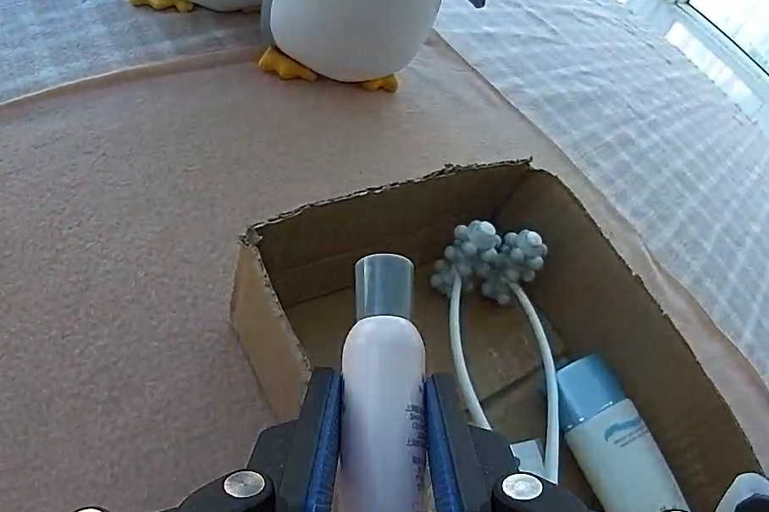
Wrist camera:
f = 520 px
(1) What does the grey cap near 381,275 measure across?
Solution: The grey cap near 381,275: about 1.4 cm.
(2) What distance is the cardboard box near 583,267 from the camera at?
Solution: About 26.0 cm.
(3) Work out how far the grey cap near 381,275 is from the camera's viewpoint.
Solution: Looks like 12.9 cm.
